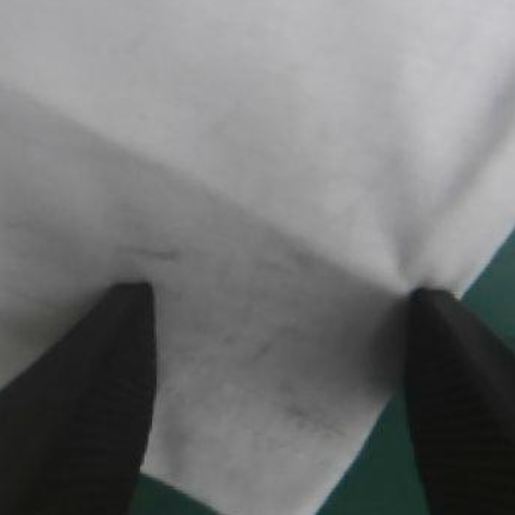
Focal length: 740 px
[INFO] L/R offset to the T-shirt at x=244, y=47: left 5 mm
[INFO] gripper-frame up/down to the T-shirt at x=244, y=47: up 51 mm
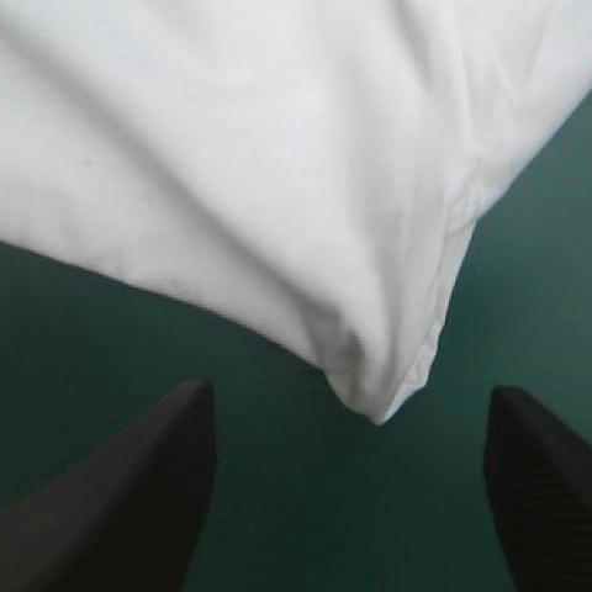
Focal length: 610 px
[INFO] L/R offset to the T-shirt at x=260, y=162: left 27 mm
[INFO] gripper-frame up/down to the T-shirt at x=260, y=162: up 37 mm
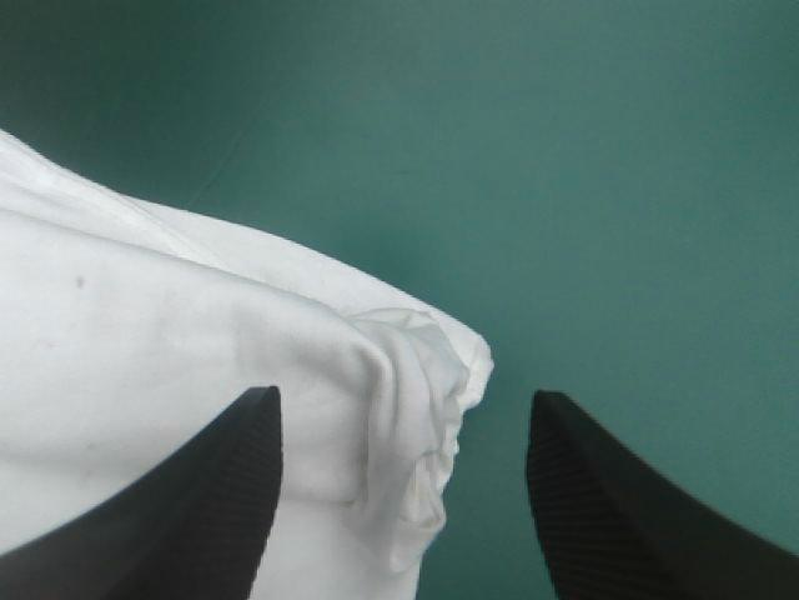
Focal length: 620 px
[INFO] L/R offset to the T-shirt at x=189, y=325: left 57 mm
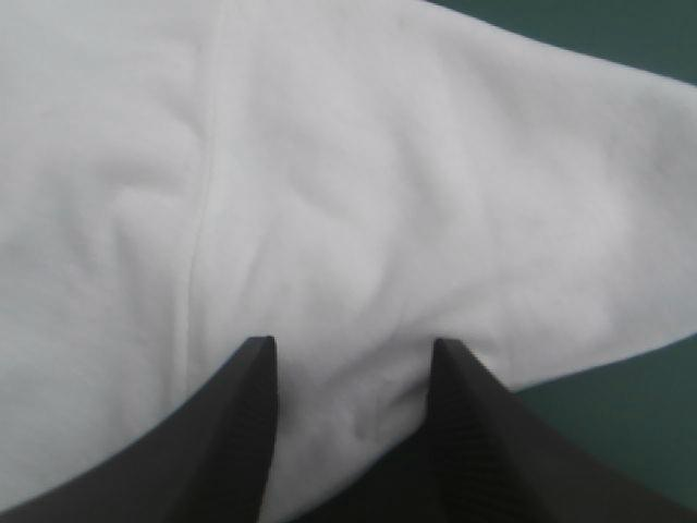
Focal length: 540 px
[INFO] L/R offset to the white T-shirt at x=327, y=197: left 6 mm
